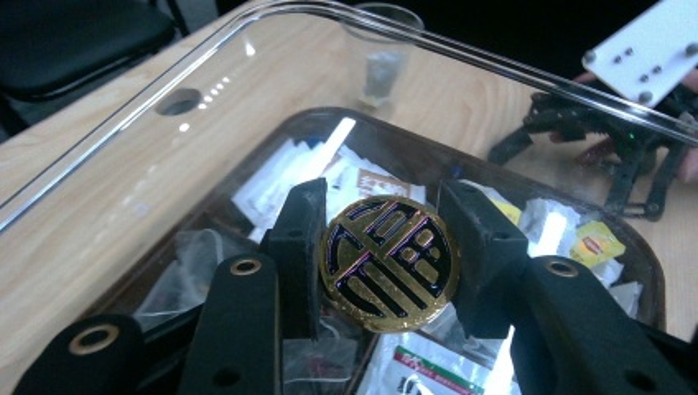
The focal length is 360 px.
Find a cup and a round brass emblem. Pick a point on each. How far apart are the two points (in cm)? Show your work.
Cup: pixel (379, 53), depth ≈ 32.5 cm
Round brass emblem: pixel (389, 249), depth ≈ 9.3 cm
Offset in the image plane ≈ 14.6 cm
Depth offset = 32.5 - 9.3 = 23.2 cm
Straight-line distance = sqrt(offset in the image plane^2 + depth offset^2) = sqrt(14.6^2 + 23.2^2) = 27.4 cm
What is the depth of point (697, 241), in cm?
28.4
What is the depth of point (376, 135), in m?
0.275
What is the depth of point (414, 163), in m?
0.279
